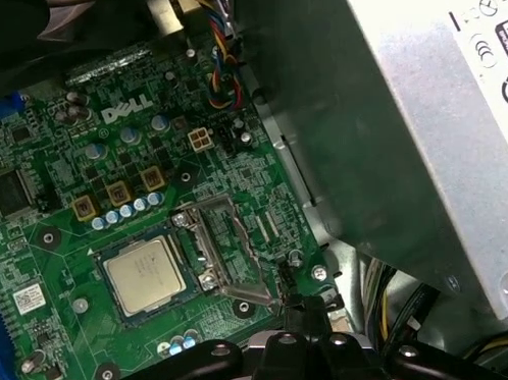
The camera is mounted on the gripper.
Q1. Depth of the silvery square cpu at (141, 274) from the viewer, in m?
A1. 0.202

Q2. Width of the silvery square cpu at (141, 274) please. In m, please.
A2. 0.033

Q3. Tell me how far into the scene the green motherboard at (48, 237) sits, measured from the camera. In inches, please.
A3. 8.0

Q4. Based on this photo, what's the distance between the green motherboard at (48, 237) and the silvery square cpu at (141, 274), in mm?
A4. 52

